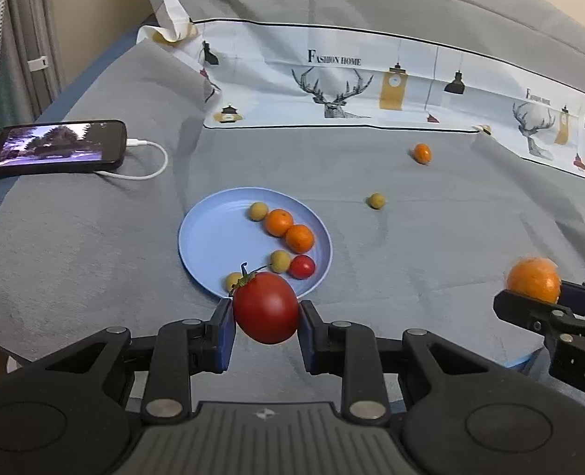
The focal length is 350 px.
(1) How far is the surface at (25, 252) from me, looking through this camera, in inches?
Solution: 8.6 in.
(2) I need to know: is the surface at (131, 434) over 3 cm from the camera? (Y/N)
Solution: Y.
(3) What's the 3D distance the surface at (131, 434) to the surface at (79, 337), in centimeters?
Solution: 21.8 cm.
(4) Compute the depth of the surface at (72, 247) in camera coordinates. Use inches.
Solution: 9.8 in.
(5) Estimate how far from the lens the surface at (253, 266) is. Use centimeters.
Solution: 43.2 cm.
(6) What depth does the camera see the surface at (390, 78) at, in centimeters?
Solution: 72.6 cm.
